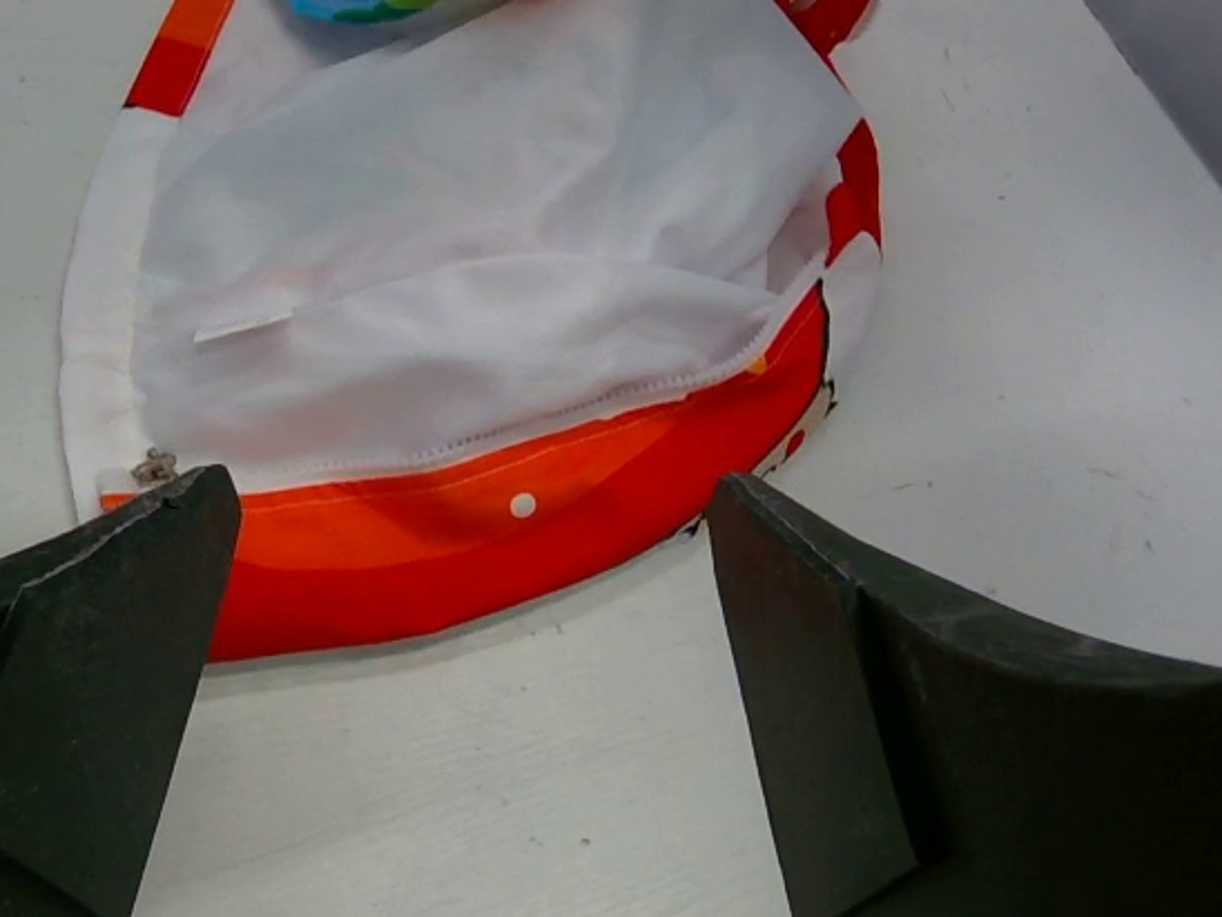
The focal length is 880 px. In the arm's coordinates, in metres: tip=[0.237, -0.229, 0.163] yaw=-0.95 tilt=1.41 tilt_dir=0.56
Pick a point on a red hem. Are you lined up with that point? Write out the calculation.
Red hem: pixel (473, 543)
Spot straight below the gripper: (336, 669)
Error right in the picture ~ 0.039 m
Error up in the picture ~ 0.040 m
Picture right, in the arm's axes = (cos(yaw), sin(yaw)) = (cos(-0.95), sin(-0.95)) = (0.582, -0.813)
Picture up, in the arm's axes = (-sin(yaw), cos(yaw)) = (0.813, 0.582)
Move = error right * picture right + error up * picture up = 0.039 * (0.582, -0.813) + 0.040 * (0.813, 0.582) = (0.055, -0.008) m
Goal = tip + move = (0.237, -0.229) + (0.055, -0.008) = (0.292, -0.237) m
Length of the move = sqrt(0.055**2 + (-0.008)**2) = 0.056 m
Lined up (within 0.02 m)? 0.056 >= 0.02, so no
